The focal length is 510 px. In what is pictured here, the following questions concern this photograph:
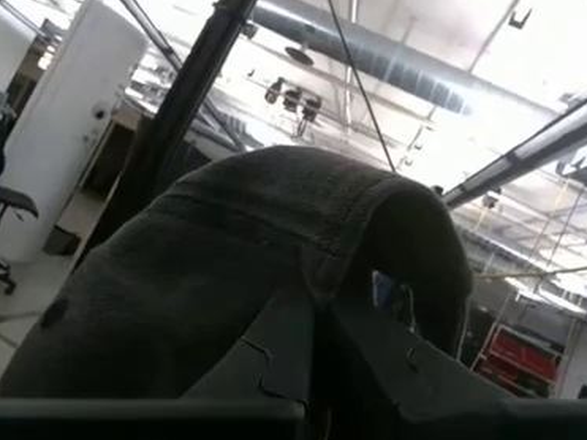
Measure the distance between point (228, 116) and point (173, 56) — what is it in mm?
740

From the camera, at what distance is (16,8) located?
4.458m

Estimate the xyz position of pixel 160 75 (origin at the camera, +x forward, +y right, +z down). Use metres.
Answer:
(4.797, -1.275, -1.383)

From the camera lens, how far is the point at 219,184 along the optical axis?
0.413 feet

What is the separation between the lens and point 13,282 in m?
3.753

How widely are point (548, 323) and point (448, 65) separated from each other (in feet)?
8.509

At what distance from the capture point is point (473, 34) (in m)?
3.435

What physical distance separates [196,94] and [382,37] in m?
3.182

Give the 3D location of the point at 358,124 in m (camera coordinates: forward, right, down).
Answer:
(4.790, 0.594, -0.892)

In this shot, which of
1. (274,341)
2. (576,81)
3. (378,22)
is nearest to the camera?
(274,341)

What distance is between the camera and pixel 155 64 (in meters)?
4.789

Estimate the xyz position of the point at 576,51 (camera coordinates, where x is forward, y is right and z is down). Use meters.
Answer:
(3.147, 1.707, -1.020)

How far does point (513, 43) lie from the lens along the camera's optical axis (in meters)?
3.336

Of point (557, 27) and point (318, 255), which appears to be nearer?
point (318, 255)

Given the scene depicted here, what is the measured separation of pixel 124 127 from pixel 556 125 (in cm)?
391.9

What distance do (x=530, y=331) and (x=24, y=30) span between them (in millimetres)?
5346

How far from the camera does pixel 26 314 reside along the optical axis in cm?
333.9

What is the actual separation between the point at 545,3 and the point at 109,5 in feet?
11.008

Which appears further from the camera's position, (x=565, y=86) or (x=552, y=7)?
(x=565, y=86)

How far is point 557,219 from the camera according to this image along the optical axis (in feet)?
14.975

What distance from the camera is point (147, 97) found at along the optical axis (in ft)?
16.177

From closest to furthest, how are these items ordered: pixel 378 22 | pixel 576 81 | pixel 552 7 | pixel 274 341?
1. pixel 274 341
2. pixel 552 7
3. pixel 576 81
4. pixel 378 22

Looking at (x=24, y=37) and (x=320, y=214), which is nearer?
(x=320, y=214)
